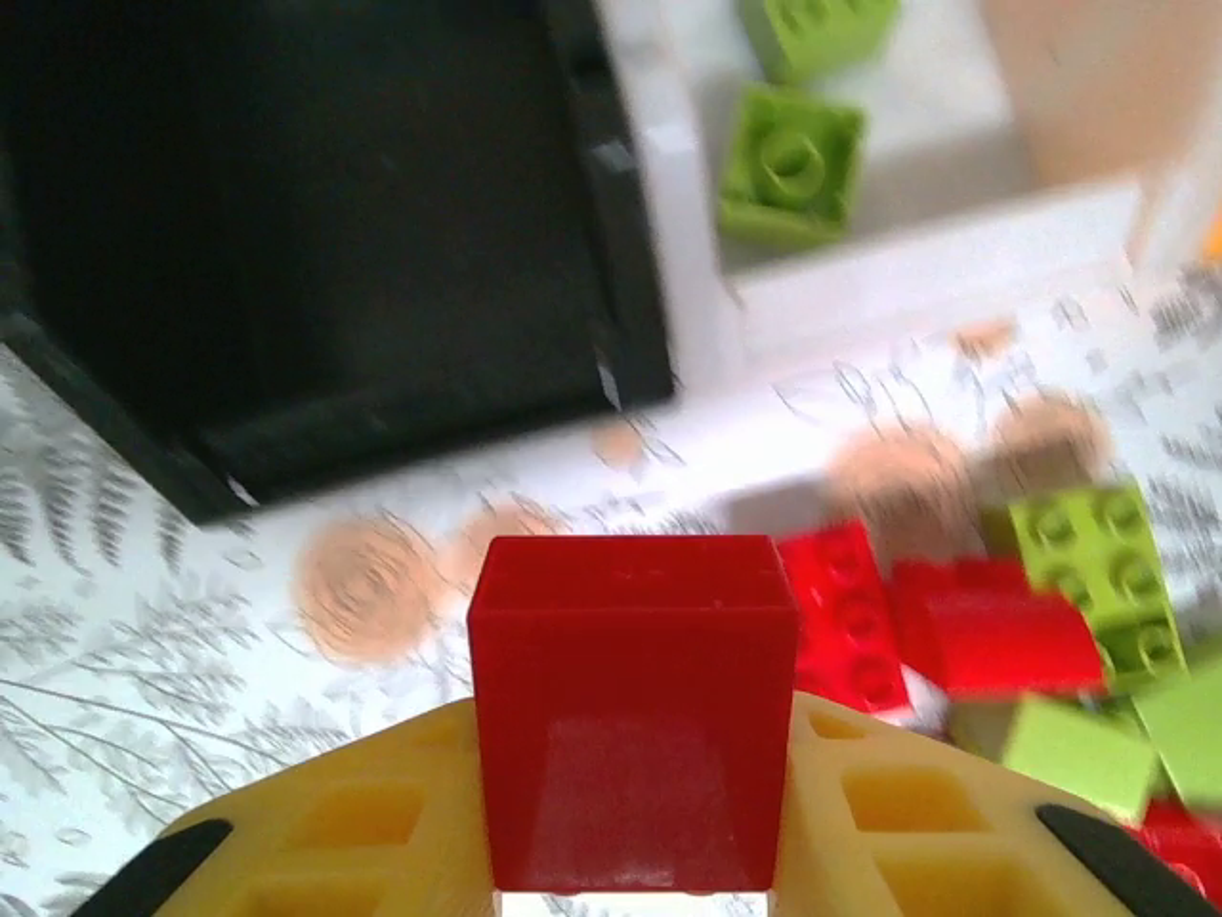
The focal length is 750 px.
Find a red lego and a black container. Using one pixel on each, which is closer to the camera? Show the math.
Red lego: at (634, 658), depth ≈ 6.8 cm
Black container: at (325, 239), depth ≈ 20.6 cm
Compare the depths: 6.8 < 20.6
Answer: red lego
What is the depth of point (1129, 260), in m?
0.164
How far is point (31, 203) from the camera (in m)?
0.138
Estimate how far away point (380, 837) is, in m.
0.071
